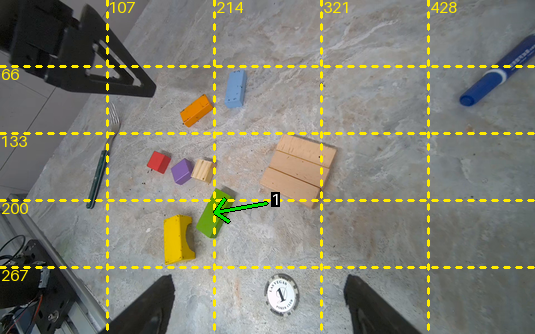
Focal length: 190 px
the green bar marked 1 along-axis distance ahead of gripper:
6 in.
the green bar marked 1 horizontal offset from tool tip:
Left by 2 in.
